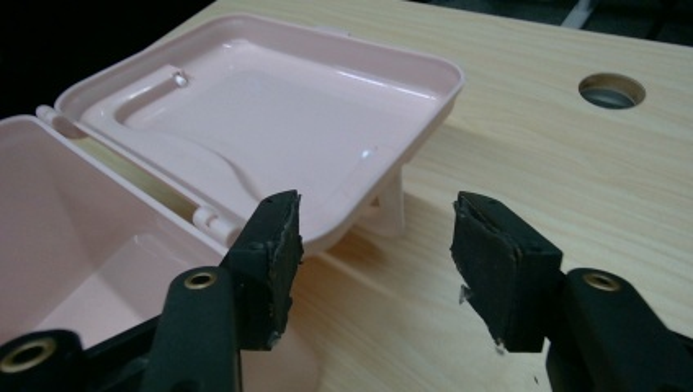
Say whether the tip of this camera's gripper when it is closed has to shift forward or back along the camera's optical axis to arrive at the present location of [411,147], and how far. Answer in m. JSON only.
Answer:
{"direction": "forward", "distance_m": 0.057}

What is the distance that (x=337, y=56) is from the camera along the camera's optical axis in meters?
0.25

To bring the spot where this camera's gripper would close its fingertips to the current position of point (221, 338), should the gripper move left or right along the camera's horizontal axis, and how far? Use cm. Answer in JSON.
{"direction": "left", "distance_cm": 2.7}

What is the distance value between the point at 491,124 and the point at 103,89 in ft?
0.98

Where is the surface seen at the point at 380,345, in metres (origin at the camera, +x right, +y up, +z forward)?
(0.021, -0.092, 0.218)

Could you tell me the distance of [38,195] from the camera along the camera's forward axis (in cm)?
22.9

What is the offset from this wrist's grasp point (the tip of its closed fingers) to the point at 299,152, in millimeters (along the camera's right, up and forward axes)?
(-35, 31, 88)

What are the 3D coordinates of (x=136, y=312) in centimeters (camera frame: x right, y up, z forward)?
(-15.3, -8.6, 25.8)

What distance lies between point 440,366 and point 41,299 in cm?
28.3

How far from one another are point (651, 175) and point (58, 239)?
0.43 metres

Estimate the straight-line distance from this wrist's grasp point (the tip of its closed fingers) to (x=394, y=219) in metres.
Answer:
0.11

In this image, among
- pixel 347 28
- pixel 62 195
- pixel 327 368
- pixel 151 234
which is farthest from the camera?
pixel 347 28

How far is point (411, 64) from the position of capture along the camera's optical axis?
22.2cm

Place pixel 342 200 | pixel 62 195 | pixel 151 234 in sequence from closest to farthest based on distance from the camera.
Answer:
pixel 342 200 → pixel 62 195 → pixel 151 234

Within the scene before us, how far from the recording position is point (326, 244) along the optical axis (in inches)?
5.41

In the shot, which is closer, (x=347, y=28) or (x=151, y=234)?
(x=151, y=234)

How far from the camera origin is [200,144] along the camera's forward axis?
21.3 centimetres

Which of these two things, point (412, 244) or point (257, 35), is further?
point (257, 35)

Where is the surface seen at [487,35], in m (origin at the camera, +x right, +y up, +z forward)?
(0.155, 0.175, 0.385)

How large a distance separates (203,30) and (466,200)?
0.898 ft

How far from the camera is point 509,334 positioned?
0.07 metres

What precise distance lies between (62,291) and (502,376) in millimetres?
313

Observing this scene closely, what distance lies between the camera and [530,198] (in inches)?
10.23

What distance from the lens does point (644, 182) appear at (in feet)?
0.83

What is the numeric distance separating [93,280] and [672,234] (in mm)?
416

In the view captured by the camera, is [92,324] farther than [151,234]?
No

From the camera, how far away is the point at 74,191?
24.3 centimetres
